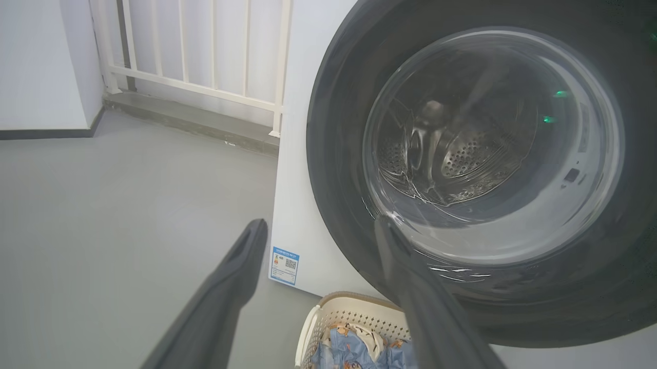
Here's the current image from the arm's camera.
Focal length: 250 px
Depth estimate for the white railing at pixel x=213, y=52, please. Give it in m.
1.284 meters
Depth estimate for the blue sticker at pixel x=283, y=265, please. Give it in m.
0.621 meters
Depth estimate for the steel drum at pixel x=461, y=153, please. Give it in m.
0.444 meters
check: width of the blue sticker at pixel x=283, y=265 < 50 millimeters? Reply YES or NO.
NO
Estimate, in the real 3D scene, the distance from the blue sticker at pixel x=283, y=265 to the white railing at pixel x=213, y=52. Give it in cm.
122.6 centimeters
